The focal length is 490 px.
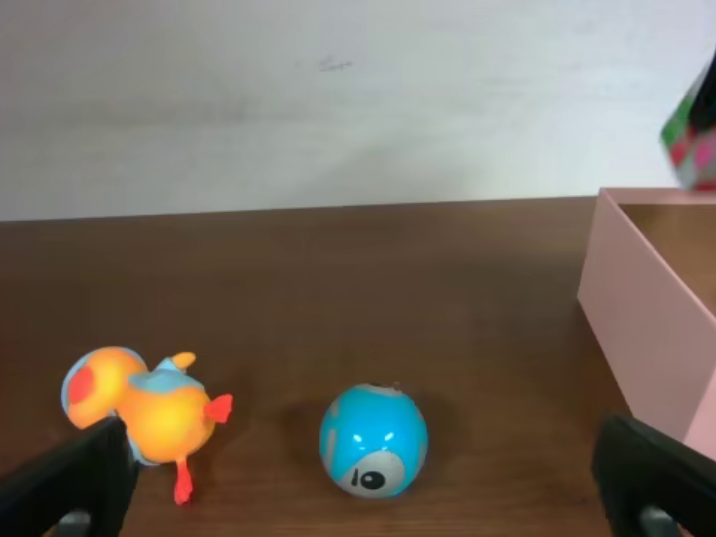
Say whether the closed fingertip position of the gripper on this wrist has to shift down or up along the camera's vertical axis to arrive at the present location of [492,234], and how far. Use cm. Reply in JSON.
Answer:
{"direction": "up", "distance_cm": 7.1}

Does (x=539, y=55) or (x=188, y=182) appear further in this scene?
(x=188, y=182)

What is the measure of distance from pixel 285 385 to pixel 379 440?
0.417 ft

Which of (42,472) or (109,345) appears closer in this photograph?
(42,472)

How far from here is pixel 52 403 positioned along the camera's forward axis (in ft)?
1.14

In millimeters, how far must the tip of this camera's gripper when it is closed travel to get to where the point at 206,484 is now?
228

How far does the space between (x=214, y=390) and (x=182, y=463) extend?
0.07m

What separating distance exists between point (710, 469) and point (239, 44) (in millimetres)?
567

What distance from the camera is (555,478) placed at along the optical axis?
271mm

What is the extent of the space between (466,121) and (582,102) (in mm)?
135

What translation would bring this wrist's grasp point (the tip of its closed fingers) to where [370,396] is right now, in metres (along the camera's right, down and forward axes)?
(0.006, 0.034, 0.161)

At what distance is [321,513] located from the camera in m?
0.26

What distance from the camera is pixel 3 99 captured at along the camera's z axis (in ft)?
1.85

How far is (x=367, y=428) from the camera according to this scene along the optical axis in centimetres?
24.3

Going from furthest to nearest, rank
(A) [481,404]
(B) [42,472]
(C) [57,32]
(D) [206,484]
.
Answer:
(C) [57,32] > (A) [481,404] > (D) [206,484] > (B) [42,472]

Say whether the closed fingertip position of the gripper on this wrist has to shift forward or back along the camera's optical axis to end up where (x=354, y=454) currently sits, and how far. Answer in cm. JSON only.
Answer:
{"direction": "forward", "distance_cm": 14.6}

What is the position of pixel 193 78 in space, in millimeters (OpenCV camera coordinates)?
(-186, -215, 549)

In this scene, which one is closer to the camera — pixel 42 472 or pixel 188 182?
pixel 42 472

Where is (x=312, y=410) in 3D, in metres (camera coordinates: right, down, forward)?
(-0.031, 0.096, 0.328)

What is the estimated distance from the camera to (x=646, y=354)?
28.9 centimetres

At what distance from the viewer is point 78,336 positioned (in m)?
0.42

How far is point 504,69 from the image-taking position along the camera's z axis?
537 millimetres

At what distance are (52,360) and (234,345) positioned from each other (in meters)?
0.15

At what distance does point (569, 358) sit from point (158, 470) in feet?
0.95

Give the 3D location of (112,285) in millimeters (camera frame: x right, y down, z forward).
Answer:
(-244, 17, 485)

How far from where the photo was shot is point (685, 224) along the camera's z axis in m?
0.38

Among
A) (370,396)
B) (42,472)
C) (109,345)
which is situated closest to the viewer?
(42,472)
